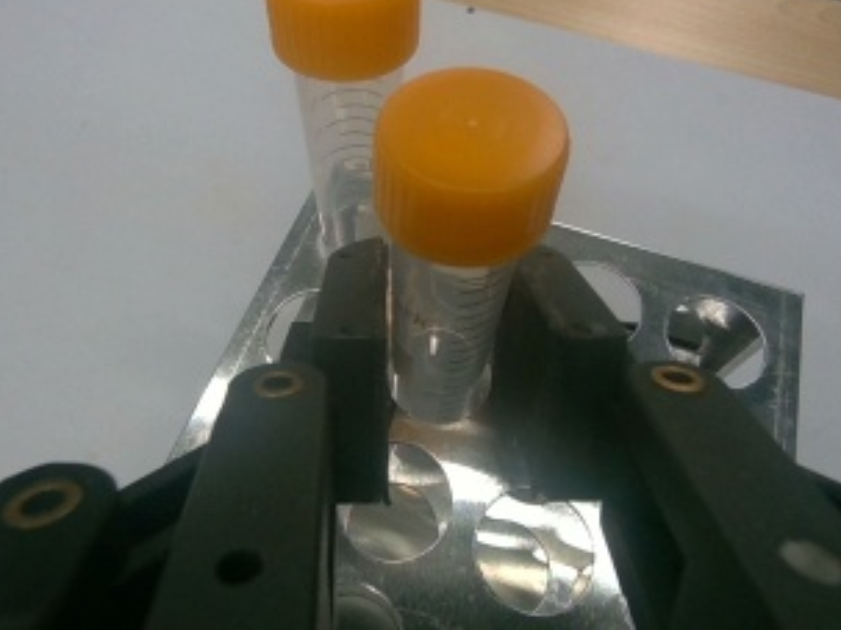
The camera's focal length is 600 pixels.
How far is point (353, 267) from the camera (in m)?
0.09
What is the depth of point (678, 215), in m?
0.22
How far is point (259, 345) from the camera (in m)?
0.10
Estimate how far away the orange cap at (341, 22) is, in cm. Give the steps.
Actual span ≈ 1.9 cm
Endpoints: (270, 22), (417, 22)
Apparent span = 417 - 270 = 147 px
Depth = focal length * actual span / apparent span = 600 * 1.9 / 147 = 7.8 cm
